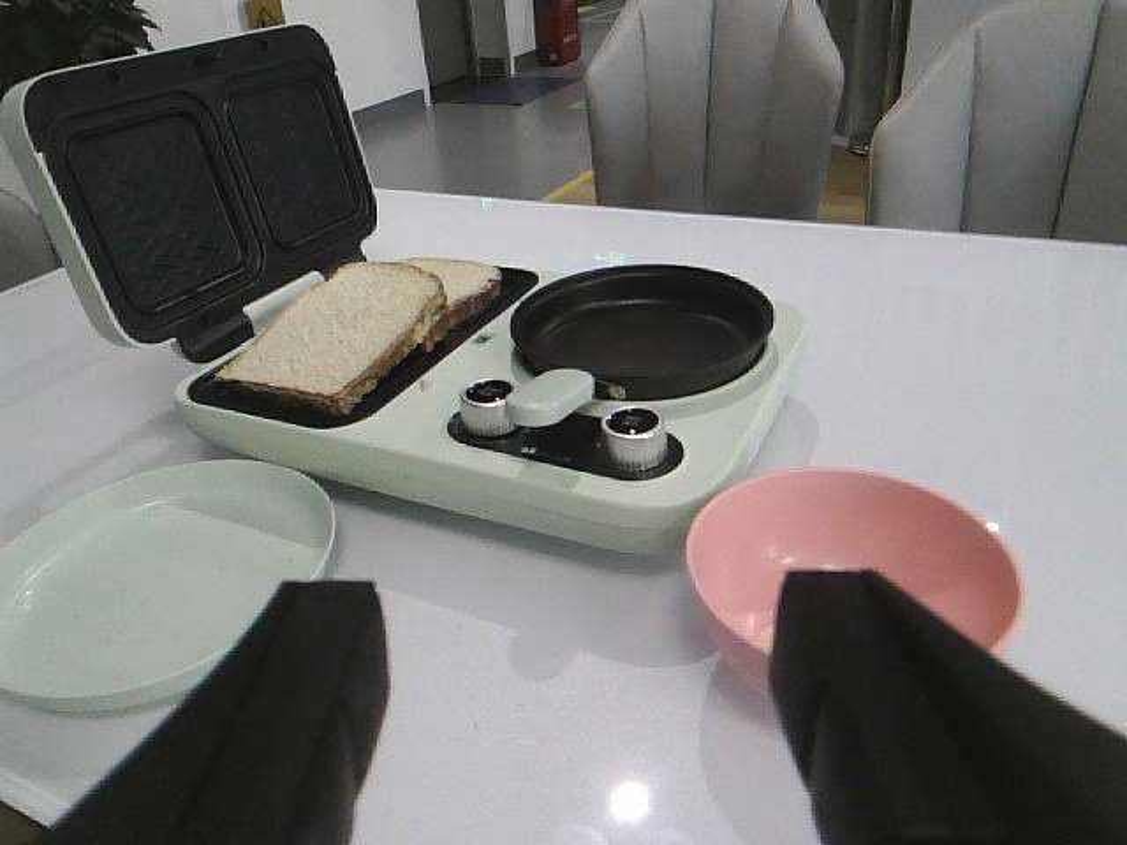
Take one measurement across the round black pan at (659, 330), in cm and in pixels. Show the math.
True span: about 15.7 cm
Edges: (511, 331), (768, 331)
Apparent span = 768 - 511 = 257 px
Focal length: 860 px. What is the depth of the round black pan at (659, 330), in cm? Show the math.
Distance = focal length * true span / apparent span = 860 * 15.7 / 257 = 52.5 cm
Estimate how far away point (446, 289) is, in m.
0.620
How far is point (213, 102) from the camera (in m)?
0.577
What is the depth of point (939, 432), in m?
0.546
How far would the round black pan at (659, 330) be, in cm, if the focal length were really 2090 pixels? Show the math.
Distance = focal length * true span / apparent span = 2090 * 15.7 / 257 = 127.7 cm
